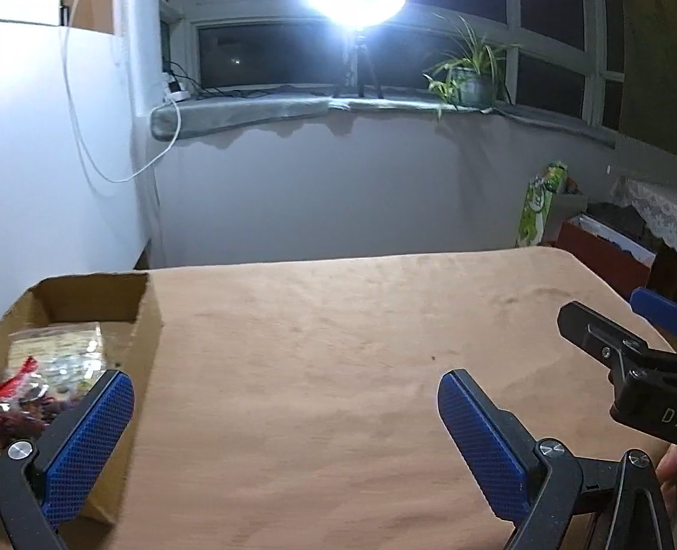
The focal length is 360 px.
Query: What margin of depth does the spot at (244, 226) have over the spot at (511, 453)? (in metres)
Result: 0.818 meters.
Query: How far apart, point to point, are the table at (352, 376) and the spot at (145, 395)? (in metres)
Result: 0.193 meters.
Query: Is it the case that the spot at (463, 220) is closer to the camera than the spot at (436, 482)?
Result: No.
